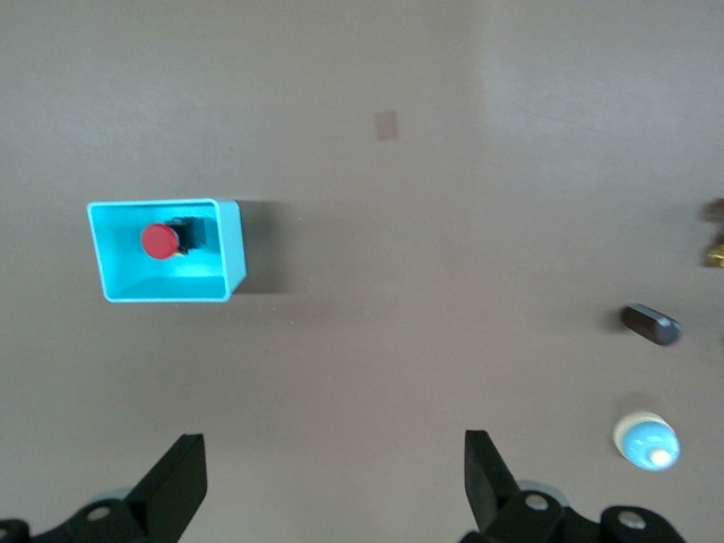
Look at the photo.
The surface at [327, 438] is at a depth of 578 mm.
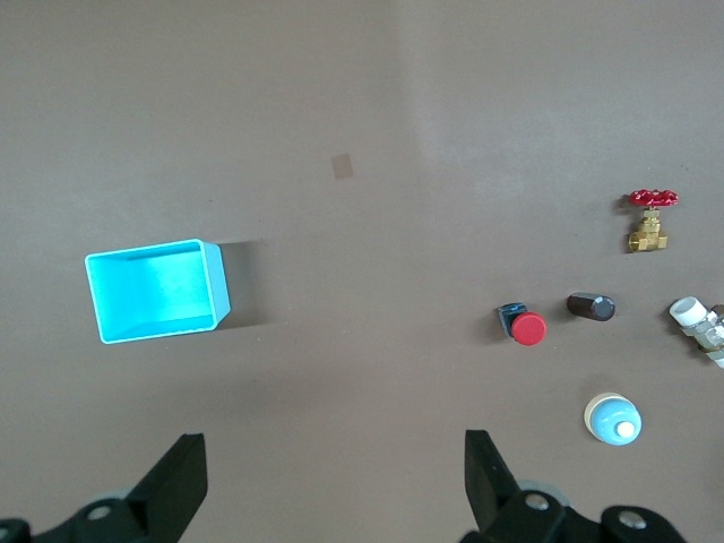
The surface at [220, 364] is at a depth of 591 mm.
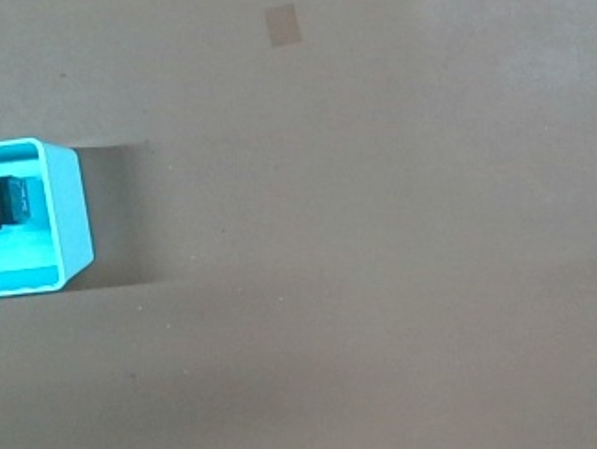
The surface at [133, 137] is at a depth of 580 mm.
